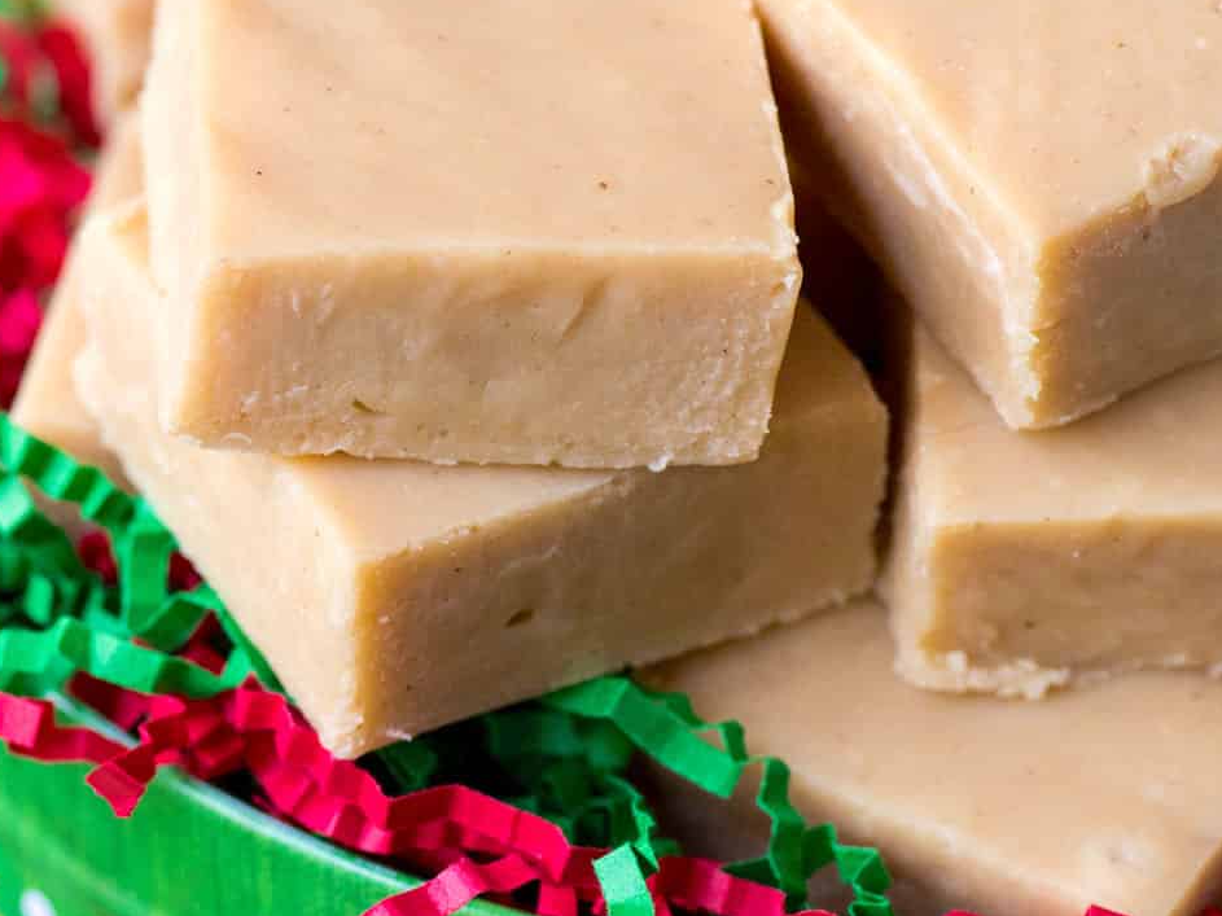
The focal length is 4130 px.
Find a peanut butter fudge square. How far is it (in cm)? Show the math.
Pixel: (482, 540)
Edge pixels: (132, 478), (867, 583)
Apparent size = sqrt((867 - 132)^2 + (583 - 478)^2) = 742 px
Actual size ≈ 4.8 cm
Distance = focal length * actual size / apparent size = 4130 * 4.8 / 742 = 26.7 cm
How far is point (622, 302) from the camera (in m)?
0.258
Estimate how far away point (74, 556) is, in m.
0.284
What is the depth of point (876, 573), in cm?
28.0
